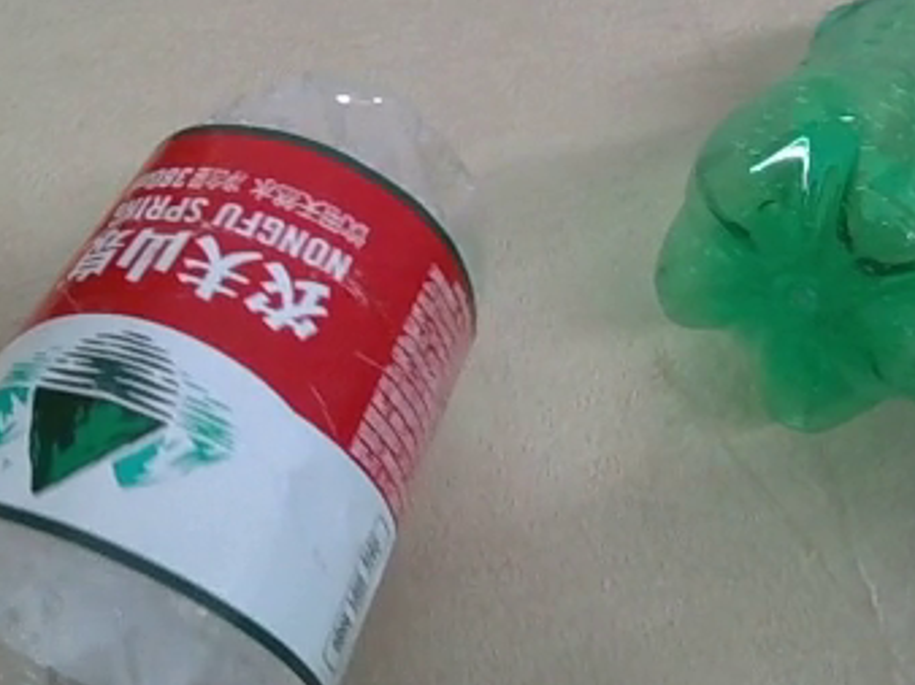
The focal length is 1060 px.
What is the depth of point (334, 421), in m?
0.13
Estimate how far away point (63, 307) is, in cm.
13.2
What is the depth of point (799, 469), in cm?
19.7
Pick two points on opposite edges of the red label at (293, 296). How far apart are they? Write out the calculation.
True span ≈ 5.3 cm
Endpoints: (118, 203), (452, 381)
Span in the image = sqrt((452 - 118)^2 + (381 - 203)^2) = 378 px
